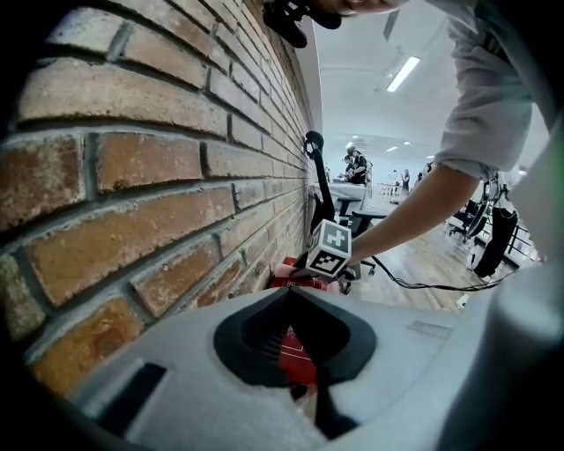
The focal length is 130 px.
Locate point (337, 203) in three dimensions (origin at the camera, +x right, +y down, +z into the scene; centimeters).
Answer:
(55.3, -20.8, 133.6)

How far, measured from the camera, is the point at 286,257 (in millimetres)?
487

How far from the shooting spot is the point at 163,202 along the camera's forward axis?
101mm

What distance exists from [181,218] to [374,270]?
141.1cm

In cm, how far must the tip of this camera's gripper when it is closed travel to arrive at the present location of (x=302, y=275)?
22.0

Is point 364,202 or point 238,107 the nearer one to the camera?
point 238,107

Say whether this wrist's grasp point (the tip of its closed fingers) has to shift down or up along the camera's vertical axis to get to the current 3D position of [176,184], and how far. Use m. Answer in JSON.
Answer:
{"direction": "up", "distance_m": 0.093}

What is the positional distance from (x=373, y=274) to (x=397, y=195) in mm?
4758

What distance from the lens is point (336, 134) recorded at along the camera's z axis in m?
3.247

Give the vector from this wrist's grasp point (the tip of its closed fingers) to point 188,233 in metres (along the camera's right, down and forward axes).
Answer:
(-0.117, -0.041, 0.022)

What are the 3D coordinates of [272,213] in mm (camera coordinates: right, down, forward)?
(-35, -28, 396)

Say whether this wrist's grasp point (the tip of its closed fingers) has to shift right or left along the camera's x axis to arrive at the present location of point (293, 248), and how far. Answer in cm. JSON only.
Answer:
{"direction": "right", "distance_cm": 4.8}

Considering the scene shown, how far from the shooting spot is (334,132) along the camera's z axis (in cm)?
316.4

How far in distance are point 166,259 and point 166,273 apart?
1.5 cm

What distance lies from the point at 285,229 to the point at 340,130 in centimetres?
387.3

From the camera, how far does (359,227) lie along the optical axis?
2.675 feet

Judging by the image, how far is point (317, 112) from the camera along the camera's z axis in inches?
38.19

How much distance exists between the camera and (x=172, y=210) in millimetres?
112

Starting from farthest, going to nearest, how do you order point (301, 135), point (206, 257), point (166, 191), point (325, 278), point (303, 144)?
point (303, 144) → point (301, 135) → point (325, 278) → point (206, 257) → point (166, 191)

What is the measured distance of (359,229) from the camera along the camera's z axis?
0.817 metres

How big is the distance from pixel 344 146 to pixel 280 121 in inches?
163.65

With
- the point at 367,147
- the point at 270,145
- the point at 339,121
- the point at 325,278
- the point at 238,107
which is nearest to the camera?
the point at 238,107

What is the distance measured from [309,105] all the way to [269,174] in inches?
39.72

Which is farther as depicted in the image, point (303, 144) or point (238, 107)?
point (303, 144)

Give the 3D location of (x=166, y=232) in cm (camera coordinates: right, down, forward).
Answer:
(-11.6, 1.0, 10.7)

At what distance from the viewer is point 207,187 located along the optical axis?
0.156 metres

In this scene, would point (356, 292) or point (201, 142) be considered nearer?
point (201, 142)
